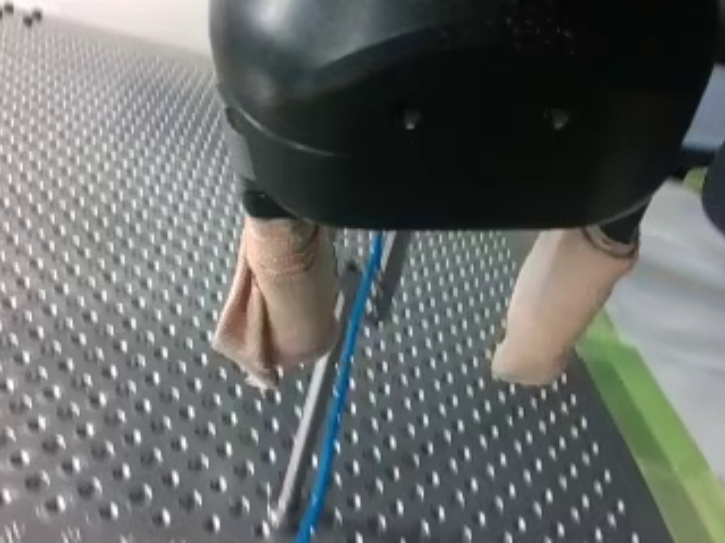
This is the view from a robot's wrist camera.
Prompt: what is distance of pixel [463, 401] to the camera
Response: 0.386 metres

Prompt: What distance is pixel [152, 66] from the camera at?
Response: 0.735 metres

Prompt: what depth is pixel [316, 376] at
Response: 0.255 metres

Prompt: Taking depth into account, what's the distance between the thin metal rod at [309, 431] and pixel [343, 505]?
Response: 0.057 metres

